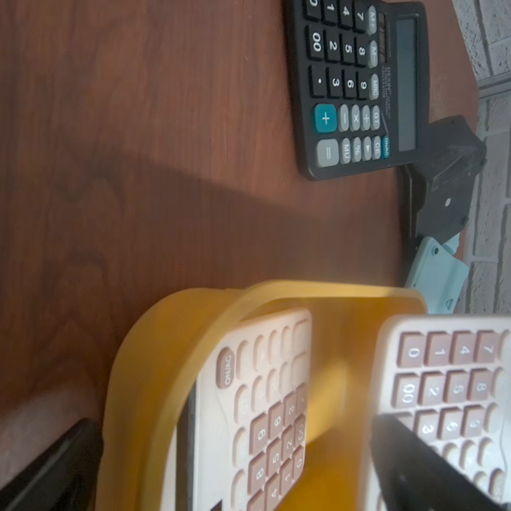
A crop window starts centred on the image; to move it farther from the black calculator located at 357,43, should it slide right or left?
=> Left.
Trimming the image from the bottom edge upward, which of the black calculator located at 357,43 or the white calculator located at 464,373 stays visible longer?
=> The black calculator.
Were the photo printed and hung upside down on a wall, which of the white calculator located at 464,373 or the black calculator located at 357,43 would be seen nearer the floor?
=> The black calculator.
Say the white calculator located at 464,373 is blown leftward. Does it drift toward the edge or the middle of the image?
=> The middle.
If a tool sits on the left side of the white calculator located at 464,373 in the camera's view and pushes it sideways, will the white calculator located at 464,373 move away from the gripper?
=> Yes.
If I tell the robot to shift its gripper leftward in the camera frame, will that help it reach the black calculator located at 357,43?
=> No.
